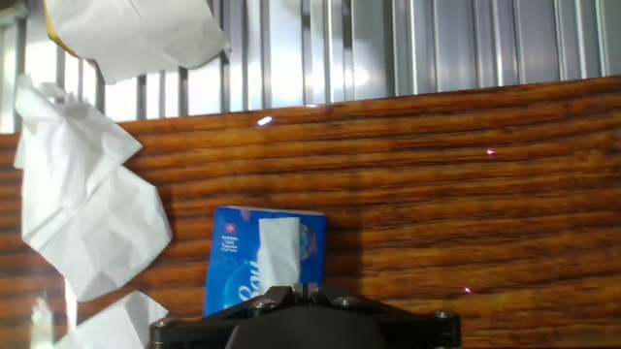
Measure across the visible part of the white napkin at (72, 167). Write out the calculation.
Real span ≈ 17.4 cm
Endpoints: (48, 100), (116, 287)
Span in pixels = √((116 - 48)² + (287 - 100)²) = 199 px
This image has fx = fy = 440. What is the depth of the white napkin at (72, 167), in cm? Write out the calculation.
Distance from the camera = focal length × real span / span in pixels = 440 × 17.4 / 199 = 38.5 cm
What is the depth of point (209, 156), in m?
0.410
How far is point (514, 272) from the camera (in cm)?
39.3
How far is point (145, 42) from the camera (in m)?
0.382
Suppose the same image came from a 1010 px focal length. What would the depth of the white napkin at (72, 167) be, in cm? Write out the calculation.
Distance from the camera = focal length × real span / span in pixels = 1010 × 17.4 / 199 = 88.3 cm
